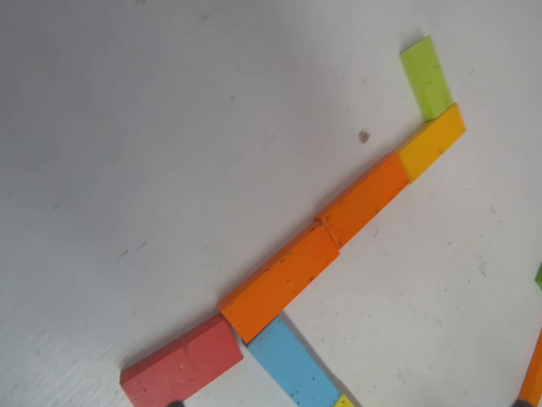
Q1. Range to the red block located at (180, 368)?
A: 40 centimeters
B: 20 centimeters
A1. B: 20 centimeters

Q2. Pixel (462, 62) farther than pixel (284, 59) by?
A: 7 centimeters
B: 4 centimeters
A2. A: 7 centimeters

Q3. How far does the camera sit from pixel (61, 194)?
A: 19 centimeters
B: 12 centimeters
A3. A: 19 centimeters

Q4. As seen in the photo, which lies farther from the camera: pixel (355, 273) or pixel (81, 248)?
A: pixel (355, 273)
B: pixel (81, 248)
A4. A: pixel (355, 273)

Q5. distance from camera to pixel (287, 61)?
A: 15 centimeters
B: 24 centimeters
A5. B: 24 centimeters

Q6. Looking at this photo, what's the depth of pixel (376, 170)?
A: 13 centimeters
B: 25 centimeters
C: 48 centimeters
A6. B: 25 centimeters

